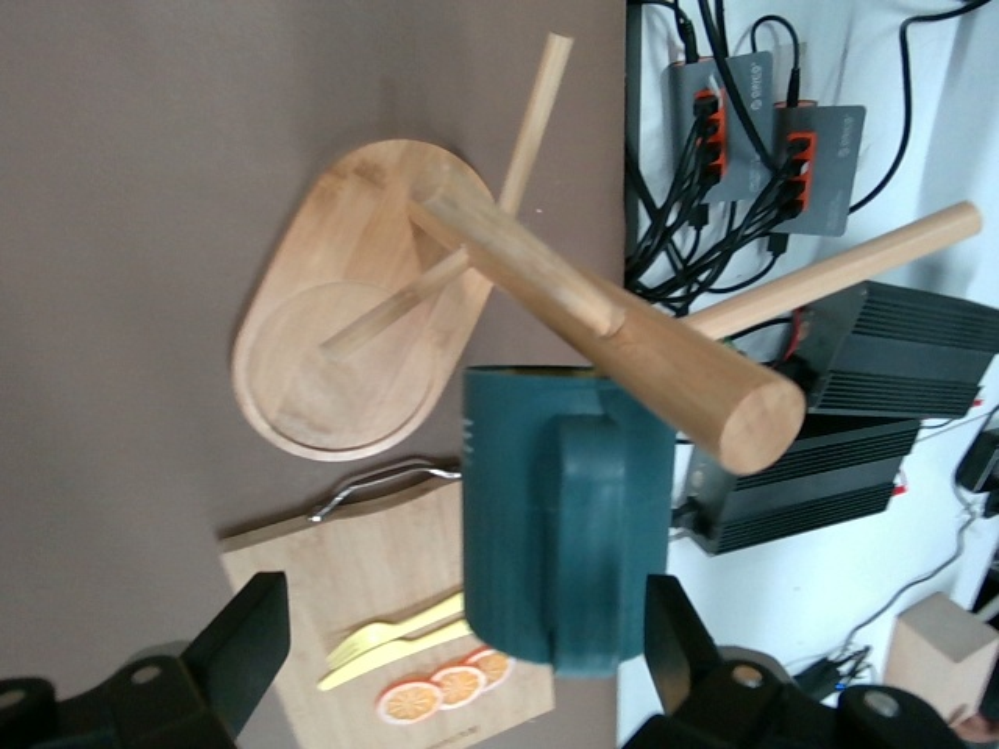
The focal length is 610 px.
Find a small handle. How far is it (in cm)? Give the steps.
Pixel: (587, 518)
Edge pixels: (586, 415), (586, 676)
Span in the image = 676 - 415 = 261 px
Physical span: about 8.1 cm
Depth = focal length * physical span / span in the image = 610 * 8.1 / 261 = 18.9 cm
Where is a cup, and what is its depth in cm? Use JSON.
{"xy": [567, 464], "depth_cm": 17.0}
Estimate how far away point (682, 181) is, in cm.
38.9
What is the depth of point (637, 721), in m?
0.758
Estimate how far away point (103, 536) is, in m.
0.388
